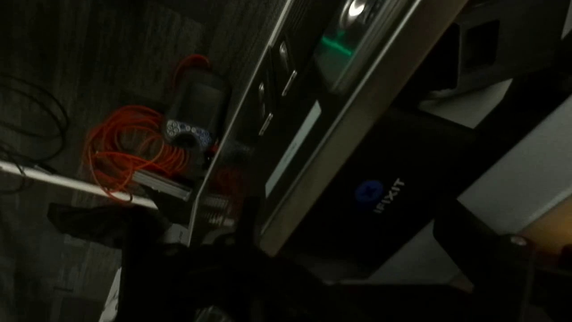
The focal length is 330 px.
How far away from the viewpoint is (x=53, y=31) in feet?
2.906

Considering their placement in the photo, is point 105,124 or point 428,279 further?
point 105,124

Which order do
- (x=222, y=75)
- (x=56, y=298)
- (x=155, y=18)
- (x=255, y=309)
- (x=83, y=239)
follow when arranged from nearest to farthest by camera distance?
(x=255, y=309), (x=155, y=18), (x=222, y=75), (x=83, y=239), (x=56, y=298)

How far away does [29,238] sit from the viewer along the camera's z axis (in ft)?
4.656

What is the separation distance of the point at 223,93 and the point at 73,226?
0.926 m

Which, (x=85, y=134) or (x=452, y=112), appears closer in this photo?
(x=452, y=112)

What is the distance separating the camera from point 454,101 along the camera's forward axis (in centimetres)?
20.1

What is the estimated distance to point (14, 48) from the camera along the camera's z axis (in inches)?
35.62

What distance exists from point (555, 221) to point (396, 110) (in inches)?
3.54

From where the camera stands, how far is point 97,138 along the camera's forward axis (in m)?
1.112

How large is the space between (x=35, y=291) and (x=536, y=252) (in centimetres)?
215.2

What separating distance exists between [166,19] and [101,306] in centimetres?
165.7

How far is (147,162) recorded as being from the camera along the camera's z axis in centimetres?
112.3

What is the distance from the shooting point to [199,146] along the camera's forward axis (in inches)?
42.48

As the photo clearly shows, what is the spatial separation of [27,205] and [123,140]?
0.554 m

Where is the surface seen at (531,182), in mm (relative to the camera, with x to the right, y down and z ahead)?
(112, 9, 150)

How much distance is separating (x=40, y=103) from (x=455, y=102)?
1.199m

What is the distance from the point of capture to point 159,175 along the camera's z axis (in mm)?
1170

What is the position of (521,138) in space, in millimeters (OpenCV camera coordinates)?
(120, -13, 168)

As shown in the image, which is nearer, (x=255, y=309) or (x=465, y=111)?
(x=255, y=309)

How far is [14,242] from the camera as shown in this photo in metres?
1.425

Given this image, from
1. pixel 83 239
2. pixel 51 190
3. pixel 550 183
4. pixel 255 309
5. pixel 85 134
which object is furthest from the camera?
pixel 83 239

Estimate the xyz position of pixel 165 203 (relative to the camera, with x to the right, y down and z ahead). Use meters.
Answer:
(-0.476, 0.159, 1.283)
